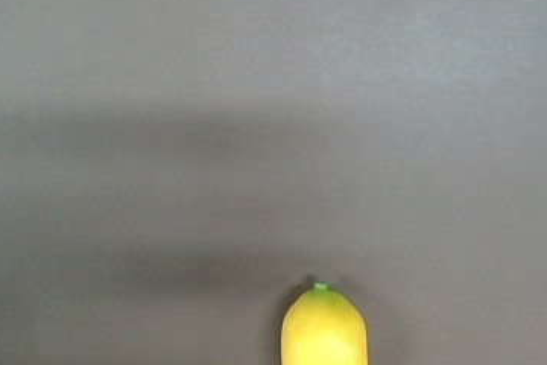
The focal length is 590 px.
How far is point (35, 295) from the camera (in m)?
0.412
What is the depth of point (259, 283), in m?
0.417
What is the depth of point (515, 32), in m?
0.383
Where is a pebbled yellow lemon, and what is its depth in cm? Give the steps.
Position in the image: (322, 330)
Opposite edges: (281, 349), (366, 349)
Size in the image = 366 - 281 = 85 px
Physical size ≈ 5.5 cm
Distance = focal length × physical size / size in the image = 590 × 5.5 / 85 = 38.2 cm
